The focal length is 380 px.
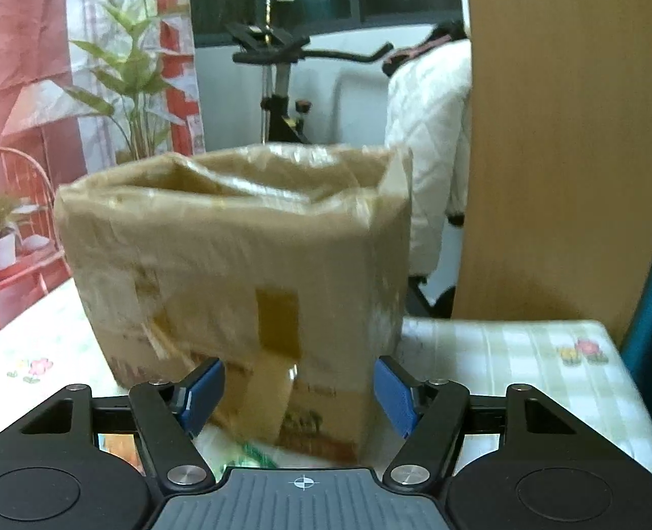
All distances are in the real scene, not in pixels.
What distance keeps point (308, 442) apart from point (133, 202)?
24.2cm

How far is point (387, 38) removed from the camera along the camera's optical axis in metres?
1.162

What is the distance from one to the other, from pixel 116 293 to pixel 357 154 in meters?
0.275

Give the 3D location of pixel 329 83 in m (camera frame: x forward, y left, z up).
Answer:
(1.461, -0.021, 0.759)

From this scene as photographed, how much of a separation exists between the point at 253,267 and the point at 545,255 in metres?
0.489

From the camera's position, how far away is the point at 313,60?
1467 mm

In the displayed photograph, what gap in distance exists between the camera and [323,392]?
0.267m

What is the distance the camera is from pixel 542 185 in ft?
1.614

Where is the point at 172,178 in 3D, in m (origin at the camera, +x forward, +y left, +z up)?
(0.442, 0.191, 0.110)

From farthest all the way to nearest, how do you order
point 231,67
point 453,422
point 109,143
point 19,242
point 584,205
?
point 231,67 > point 109,143 > point 19,242 > point 584,205 > point 453,422

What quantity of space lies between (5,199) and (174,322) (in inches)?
34.05

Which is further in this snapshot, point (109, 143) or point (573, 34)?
point (109, 143)

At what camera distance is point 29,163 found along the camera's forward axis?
0.748 meters

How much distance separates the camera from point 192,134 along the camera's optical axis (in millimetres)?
1113

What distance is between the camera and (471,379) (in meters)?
0.388

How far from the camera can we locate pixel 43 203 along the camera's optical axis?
0.814m

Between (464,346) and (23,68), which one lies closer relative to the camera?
(464,346)
